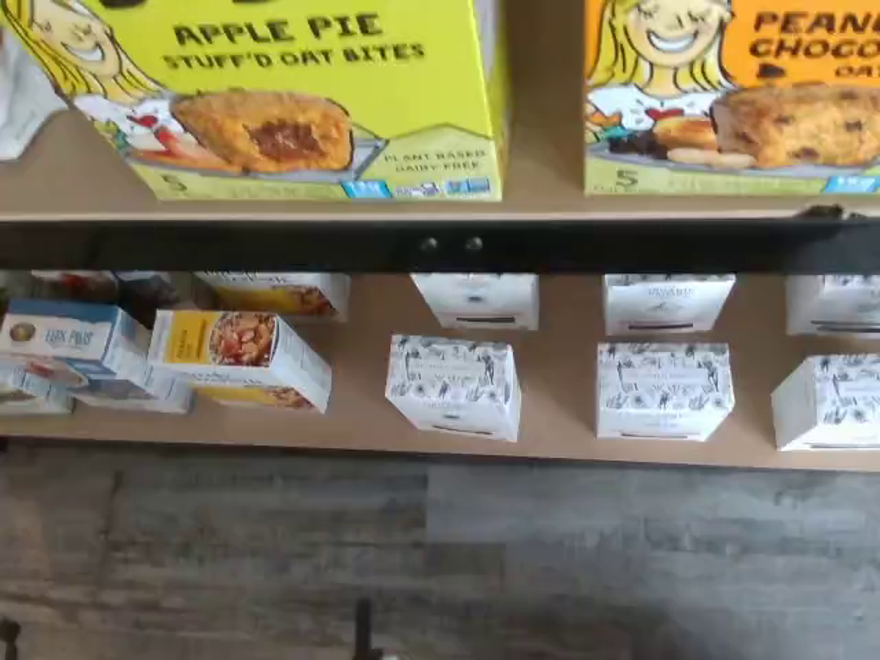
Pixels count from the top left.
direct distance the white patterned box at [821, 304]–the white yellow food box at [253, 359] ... 23 inches
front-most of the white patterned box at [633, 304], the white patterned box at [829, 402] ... the white patterned box at [829, 402]
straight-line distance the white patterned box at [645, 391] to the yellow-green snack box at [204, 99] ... 23 inches
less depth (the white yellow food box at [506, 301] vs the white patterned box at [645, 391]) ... the white patterned box
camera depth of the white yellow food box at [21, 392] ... 38 inches
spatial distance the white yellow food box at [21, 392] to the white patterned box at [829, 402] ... 34 inches
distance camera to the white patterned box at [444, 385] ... 32 inches
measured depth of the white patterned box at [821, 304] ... 33 inches
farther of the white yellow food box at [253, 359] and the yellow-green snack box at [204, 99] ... the white yellow food box
